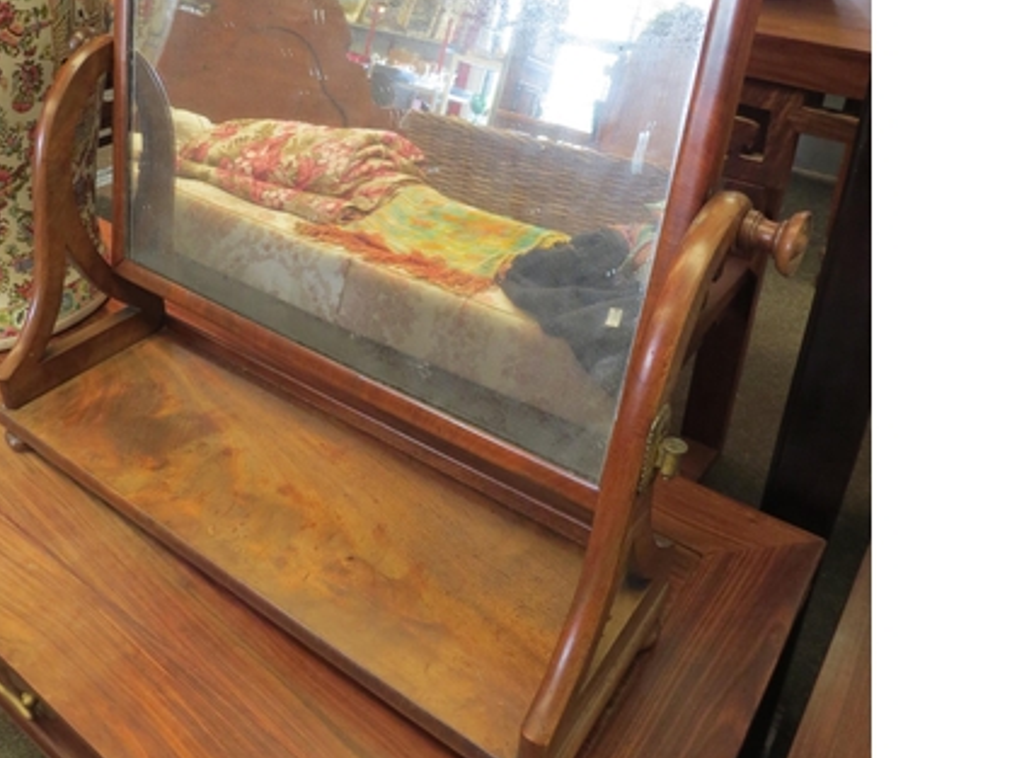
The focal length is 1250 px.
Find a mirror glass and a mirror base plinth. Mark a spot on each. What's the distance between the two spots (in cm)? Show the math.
Mirror glass: at (424, 83), depth ≈ 83.8 cm
Mirror base plinth: at (347, 546), depth ≈ 90.0 cm
Offset across the image ≈ 32.9 cm
Depth offset = 90.0 − 83.8 = 6.2 cm
Distance = √(offset across the image² + depth offset²) = √(32.9² + 6.2²) = 33.5 cm
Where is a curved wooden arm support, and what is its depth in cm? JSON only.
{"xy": [625, 509], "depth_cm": 73.6}
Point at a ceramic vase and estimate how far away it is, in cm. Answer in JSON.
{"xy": [18, 35], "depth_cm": 101.1}
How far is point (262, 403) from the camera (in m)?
1.04
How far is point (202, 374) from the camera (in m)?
1.08
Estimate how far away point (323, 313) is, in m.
0.92
